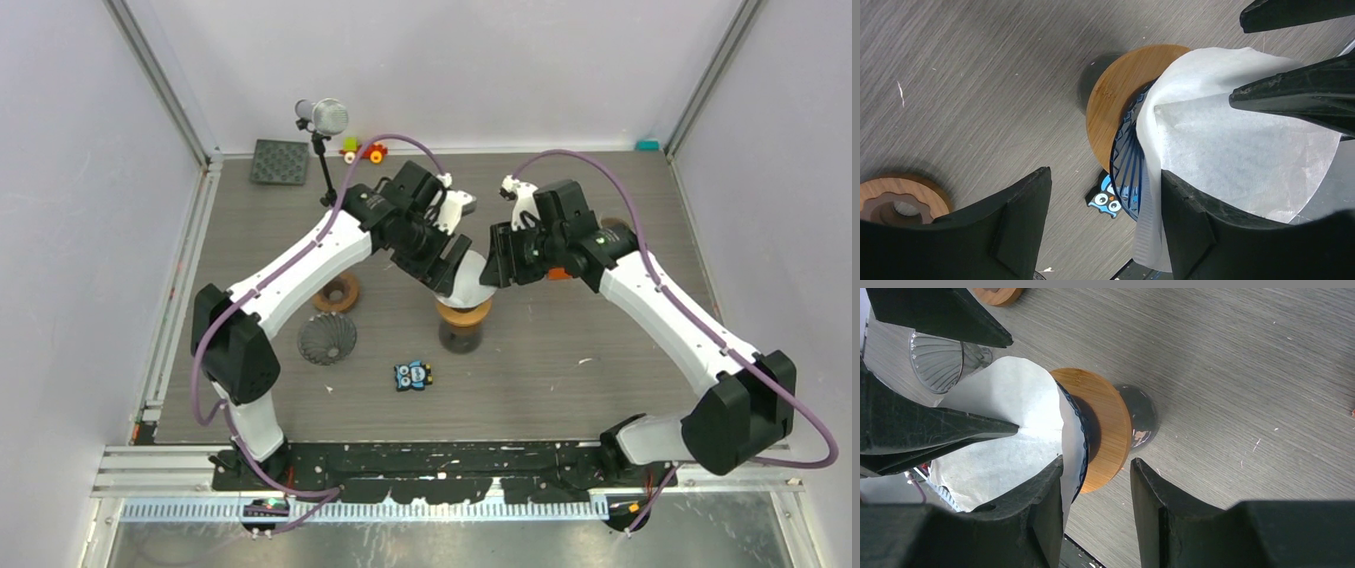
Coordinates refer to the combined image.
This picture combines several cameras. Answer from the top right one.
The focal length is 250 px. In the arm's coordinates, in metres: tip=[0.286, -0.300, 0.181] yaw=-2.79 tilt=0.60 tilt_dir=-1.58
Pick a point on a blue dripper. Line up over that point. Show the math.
Blue dripper: pixel (1127, 163)
Where the gripper would land: (1103, 171)
Offset right in the image ≈ 0.006 m
Offset up in the image ≈ 0.015 m
Image right, in the arm's axes = (cos(yaw), sin(yaw)) = (cos(-2.79), sin(-2.79)) = (-0.939, -0.344)
Image up, in the arm's axes = (-sin(yaw), cos(yaw)) = (0.344, -0.939)
Move = offset right × image right + offset up × image up = 0.006 × (-0.939, -0.344) + 0.015 × (0.344, -0.939) = (0.000, -0.016) m
New position = tip + move = (0.286, -0.300) + (0.000, -0.016) = (0.286, -0.316) m
Distance to move = √(0.000² + (-0.016)²) = 0.016 m
Lined up before moving (within 0.02 m)? 0.016 < 0.02, so yes
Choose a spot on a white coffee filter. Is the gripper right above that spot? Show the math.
White coffee filter: pixel (1240, 157)
Where the gripper would land: (1103, 171)
Offset right in the image ≈ 0.078 m
Offset up in the image ≈ 0.009 m
Image right, in the arm's axes = (cos(yaw), sin(yaw)) = (cos(-2.79), sin(-2.79)) = (-0.939, -0.344)
Image up, in the arm's axes = (-sin(yaw), cos(yaw)) = (0.344, -0.939)
Move = offset right × image right + offset up × image up = 0.078 × (-0.939, -0.344) + 0.009 × (0.344, -0.939) = (-0.070, -0.035) m
New position = tip + move = (0.286, -0.300) + (-0.070, -0.035) = (0.216, -0.335) m
Distance to move = √((-0.070)² + (-0.035)²) = 0.078 m
Lined up (within 0.02 m)? 0.078 ≥ 0.02, so no
